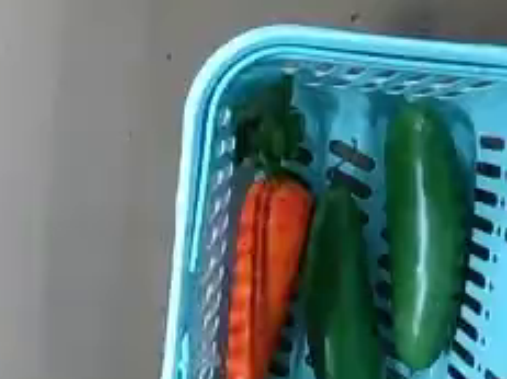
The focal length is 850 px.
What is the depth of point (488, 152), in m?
0.53
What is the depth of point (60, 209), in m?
0.56
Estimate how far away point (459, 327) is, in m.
0.55
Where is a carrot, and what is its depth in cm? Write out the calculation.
Location: (264, 292)
Endpoints: (235, 251), (300, 254)
Size in the image = sqrt((300 - 235)^2 + (254 - 251)^2) = 65 px
Actual size ≈ 4.1 cm
Depth = focal length * actual size / size in the image = 850 * 4.1 / 65 = 53.6 cm
